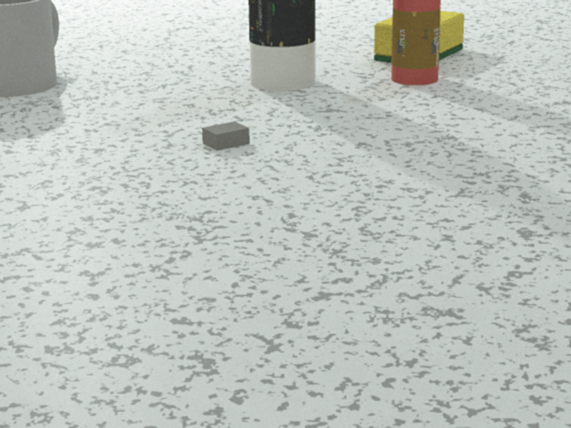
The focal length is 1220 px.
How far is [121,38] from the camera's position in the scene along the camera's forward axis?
4.250 feet

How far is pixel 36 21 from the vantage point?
3.525 ft

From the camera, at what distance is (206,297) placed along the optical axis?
68.1 cm

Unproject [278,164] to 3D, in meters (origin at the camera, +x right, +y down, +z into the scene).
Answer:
(-0.005, -0.037, 0.897)

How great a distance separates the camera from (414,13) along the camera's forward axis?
1.07 metres

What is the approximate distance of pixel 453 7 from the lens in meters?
1.42

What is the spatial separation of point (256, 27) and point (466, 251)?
411 mm

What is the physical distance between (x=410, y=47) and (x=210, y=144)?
0.25m

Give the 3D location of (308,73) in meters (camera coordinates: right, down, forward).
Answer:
(0.020, -0.126, 1.092)

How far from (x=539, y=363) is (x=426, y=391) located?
65 millimetres

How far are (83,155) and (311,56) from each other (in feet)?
0.86

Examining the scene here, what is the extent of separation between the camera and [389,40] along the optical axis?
1170 millimetres

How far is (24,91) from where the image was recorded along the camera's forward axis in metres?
1.08

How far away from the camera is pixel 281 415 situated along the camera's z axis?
560 millimetres

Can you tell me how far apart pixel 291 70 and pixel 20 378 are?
0.55 metres

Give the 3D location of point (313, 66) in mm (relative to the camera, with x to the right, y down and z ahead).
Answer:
(26, -133, 1099)

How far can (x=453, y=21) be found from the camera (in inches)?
46.96
